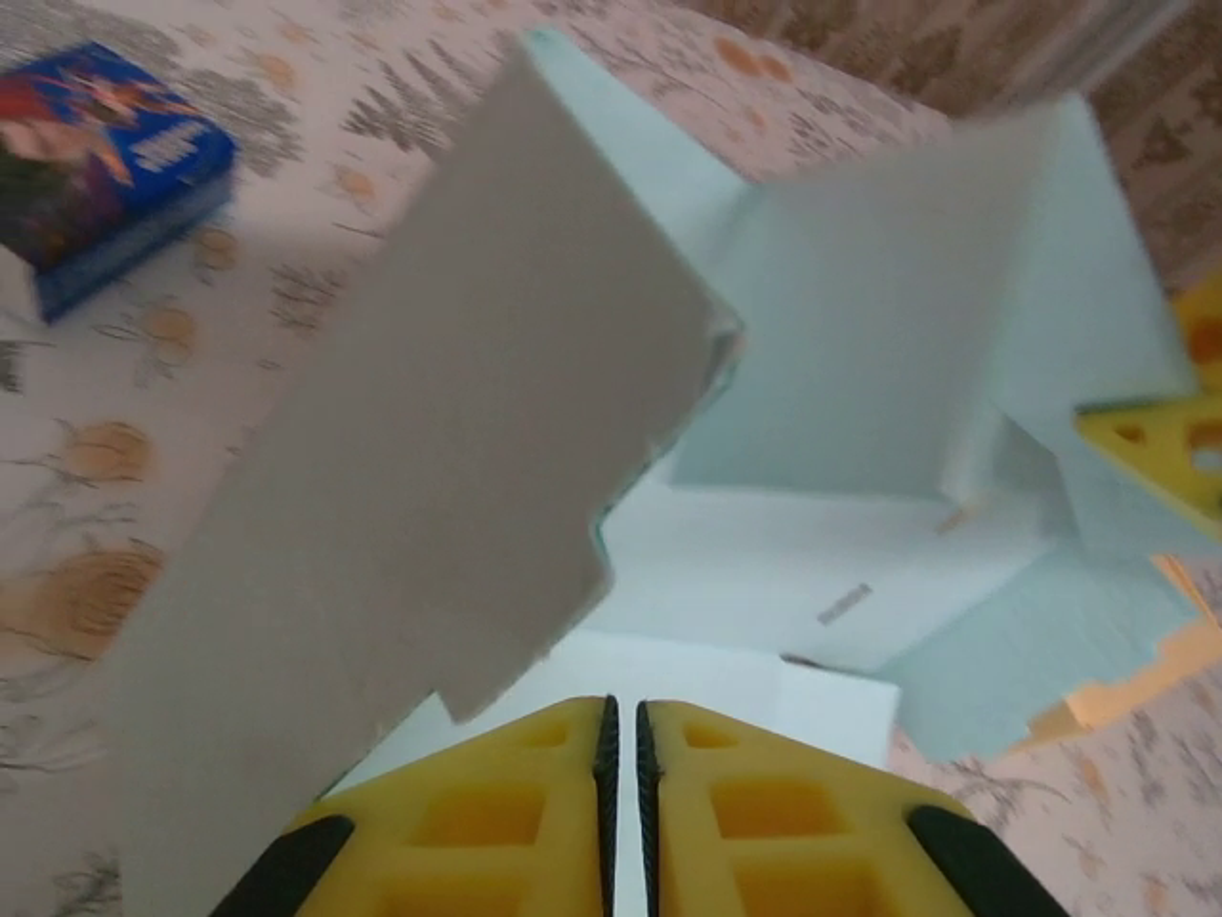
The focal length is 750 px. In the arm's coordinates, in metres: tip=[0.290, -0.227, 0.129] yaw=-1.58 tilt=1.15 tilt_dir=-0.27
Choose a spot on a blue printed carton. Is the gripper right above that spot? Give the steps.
Blue printed carton: at (111, 163)
Where the gripper would land: (388, 854)
Error right in the picture ≈ -0.110 m
Error up in the picture ≈ 0.150 m
Picture right, in the arm's axes = (cos(yaw), sin(yaw)) = (cos(-1.58), sin(-1.58)) = (-0.009, -1.000)
Picture up, in the arm's axes = (-sin(yaw), cos(yaw)) = (1.000, -0.009)
Move = error right × picture right + error up × picture up = -0.110 × (-0.009, -1.000) + 0.150 × (1.000, -0.009) = (0.151, 0.109) m
New position = tip + move = (0.290, -0.227) + (0.151, 0.109) = (0.441, -0.118) m
Distance to move = √(0.151² + 0.109²) = 0.186 m
Lined up (within 0.02 m)? 0.186 ≥ 0.02, so no
